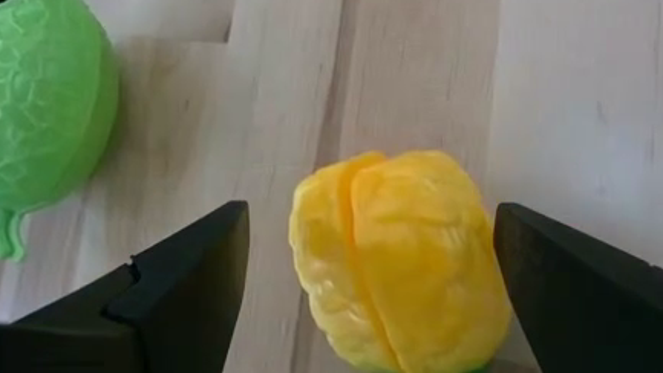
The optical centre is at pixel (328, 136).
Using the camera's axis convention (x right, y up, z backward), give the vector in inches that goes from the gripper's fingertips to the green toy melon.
[-3.7, 1.2, -1.0]
